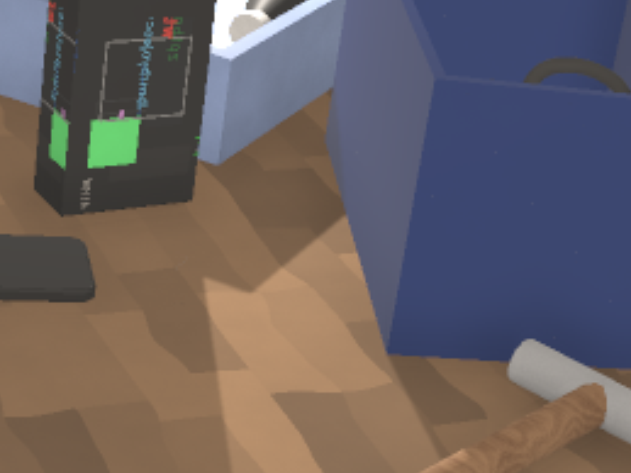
> The spot at column 237, row 35 or the spot at column 93, row 23, farther from camera?
A: the spot at column 237, row 35
B: the spot at column 93, row 23
A
> The spot at column 434, row 423 or the spot at column 208, row 157, farther from camera?
A: the spot at column 434, row 423
B: the spot at column 208, row 157
B
> What's the z-distance of the spot at column 49, row 137 from the camera?
A: 2.65 m
B: 1.27 m
B
> Checking: how far is the spot at column 607, row 18 from my camera right now?
A: 2.03 m
B: 1.41 m
B
> If you measured straight from the spot at column 49, row 137 to the spot at column 208, row 157 with a ruler, what would you get?
A: 0.08 m
B: 0.14 m
C: 0.05 m
D: 0.03 m
B
> Find the distance between the spot at column 166, row 15 and the camera.
A: 7.23 m
B: 4.02 m
C: 1.24 m
D: 2.23 m
C
